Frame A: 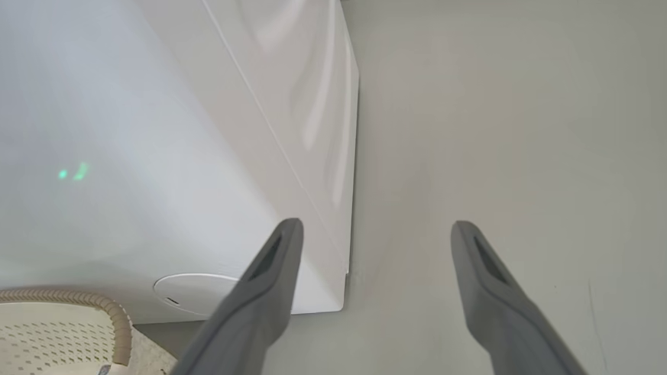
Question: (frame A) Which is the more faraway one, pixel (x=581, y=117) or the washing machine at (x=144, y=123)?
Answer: Pixel (x=581, y=117)

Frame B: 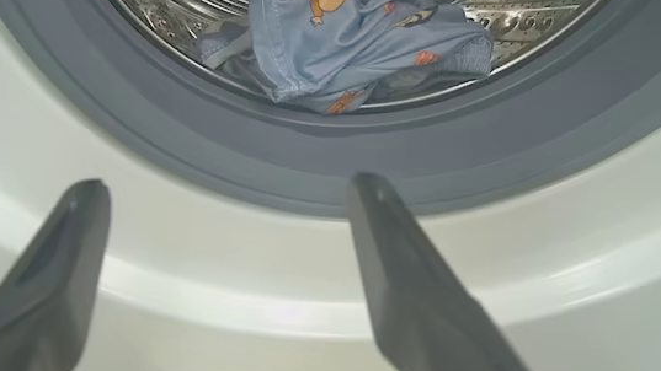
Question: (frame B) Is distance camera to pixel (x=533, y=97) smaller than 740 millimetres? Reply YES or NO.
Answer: YES

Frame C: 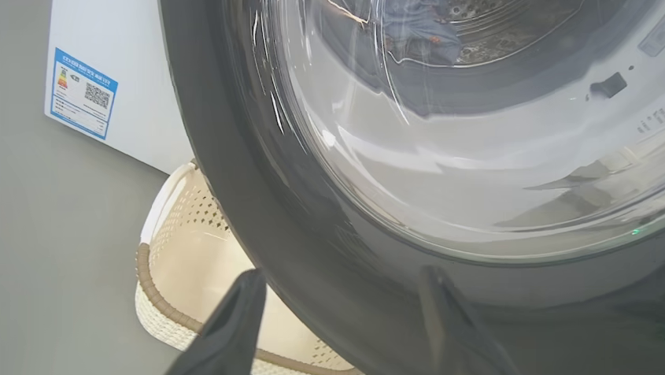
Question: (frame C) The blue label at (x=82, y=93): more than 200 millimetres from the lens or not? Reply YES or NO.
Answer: YES

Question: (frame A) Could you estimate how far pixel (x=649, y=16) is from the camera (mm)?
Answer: 517 millimetres

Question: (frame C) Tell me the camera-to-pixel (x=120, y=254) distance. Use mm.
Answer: 470 millimetres

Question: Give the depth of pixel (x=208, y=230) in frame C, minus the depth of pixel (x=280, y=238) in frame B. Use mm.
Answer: 236 millimetres

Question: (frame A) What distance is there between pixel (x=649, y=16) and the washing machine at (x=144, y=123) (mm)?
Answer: 709 millimetres

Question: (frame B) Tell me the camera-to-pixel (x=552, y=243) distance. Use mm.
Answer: 336 millimetres

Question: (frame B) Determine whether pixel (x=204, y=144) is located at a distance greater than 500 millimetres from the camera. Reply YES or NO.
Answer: NO

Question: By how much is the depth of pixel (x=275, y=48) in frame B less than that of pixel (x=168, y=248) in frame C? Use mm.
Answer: 201 millimetres

